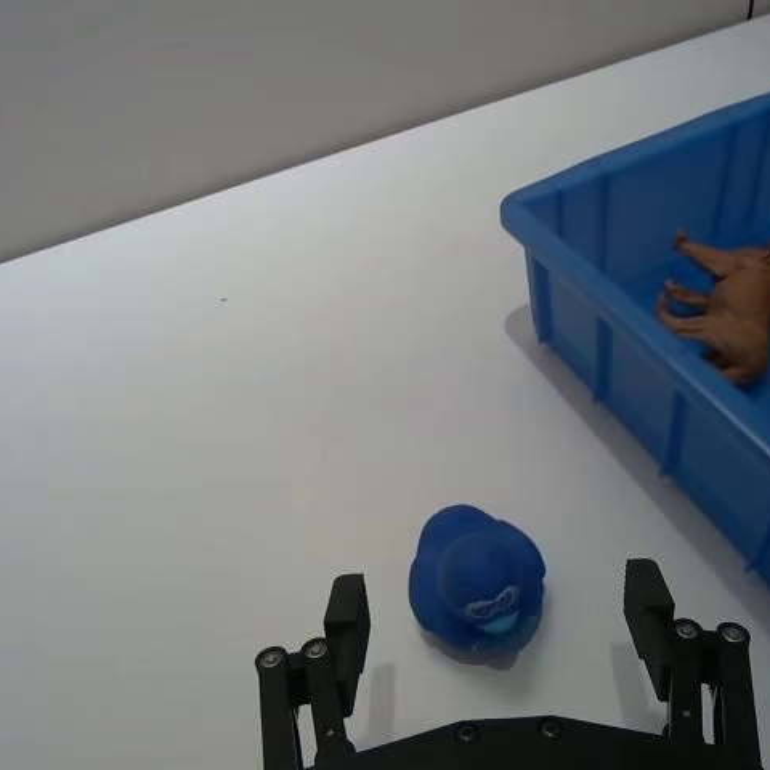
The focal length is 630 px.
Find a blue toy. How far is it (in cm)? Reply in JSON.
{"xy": [478, 570], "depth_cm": 18.8}
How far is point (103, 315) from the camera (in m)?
0.379
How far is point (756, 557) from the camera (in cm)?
21.0
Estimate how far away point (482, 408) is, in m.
0.292
